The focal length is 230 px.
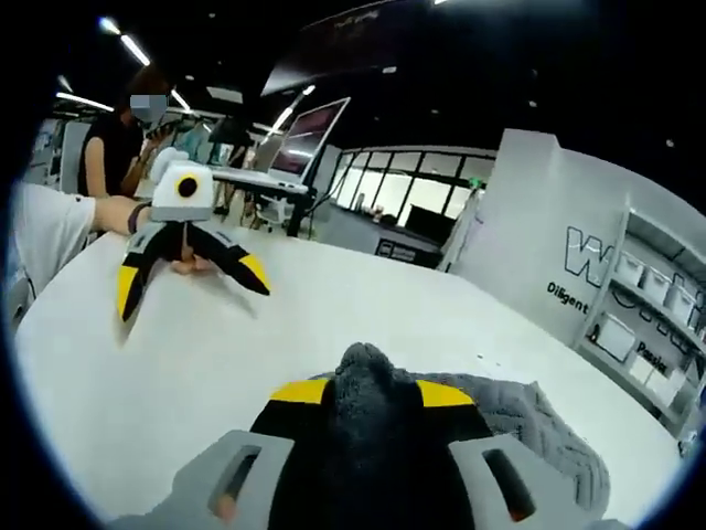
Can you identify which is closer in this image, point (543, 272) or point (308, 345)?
point (308, 345)

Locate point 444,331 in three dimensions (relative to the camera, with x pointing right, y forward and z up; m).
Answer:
(0.129, 0.368, -0.091)

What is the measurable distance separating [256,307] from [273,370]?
0.097 metres

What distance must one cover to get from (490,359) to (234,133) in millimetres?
3068

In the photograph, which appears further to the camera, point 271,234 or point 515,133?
point 515,133

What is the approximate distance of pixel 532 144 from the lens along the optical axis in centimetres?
190.8

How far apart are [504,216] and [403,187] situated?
106.70 inches

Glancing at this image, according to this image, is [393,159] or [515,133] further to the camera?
[393,159]

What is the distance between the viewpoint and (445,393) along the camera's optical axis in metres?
0.088

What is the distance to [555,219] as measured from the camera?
5.993ft

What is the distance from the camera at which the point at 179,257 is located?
22.3cm

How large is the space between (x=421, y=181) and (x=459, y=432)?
464.8 centimetres

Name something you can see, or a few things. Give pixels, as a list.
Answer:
- dark grey folded terry towel (519,424)

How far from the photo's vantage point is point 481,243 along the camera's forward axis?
97.00 inches

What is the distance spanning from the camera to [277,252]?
1.451 ft

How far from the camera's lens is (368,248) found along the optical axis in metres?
2.290

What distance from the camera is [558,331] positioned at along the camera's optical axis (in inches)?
68.12

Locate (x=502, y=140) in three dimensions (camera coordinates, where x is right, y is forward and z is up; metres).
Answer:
(1.697, 2.188, 1.703)
